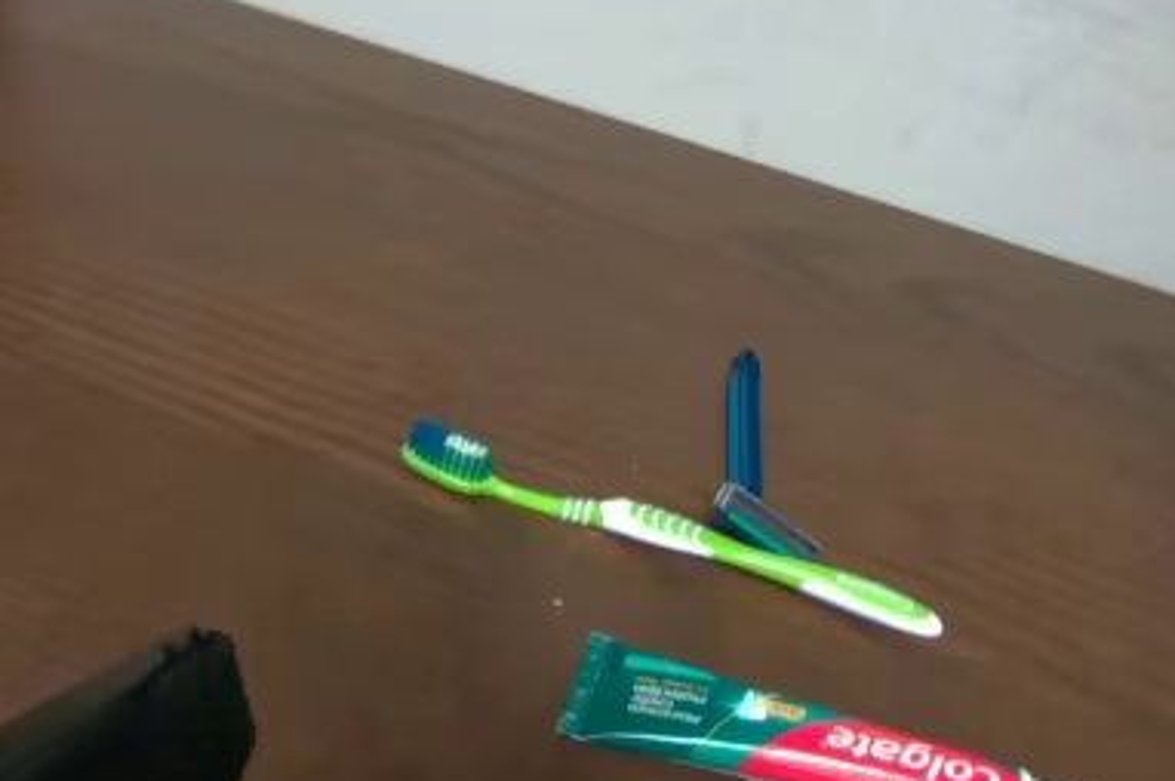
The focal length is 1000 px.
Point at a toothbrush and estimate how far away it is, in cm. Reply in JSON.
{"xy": [447, 456], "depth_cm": 32.8}
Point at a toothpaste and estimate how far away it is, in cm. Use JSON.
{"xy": [650, 705], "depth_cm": 26.8}
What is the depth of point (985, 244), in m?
0.60
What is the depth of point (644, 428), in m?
0.38
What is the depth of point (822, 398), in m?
0.43
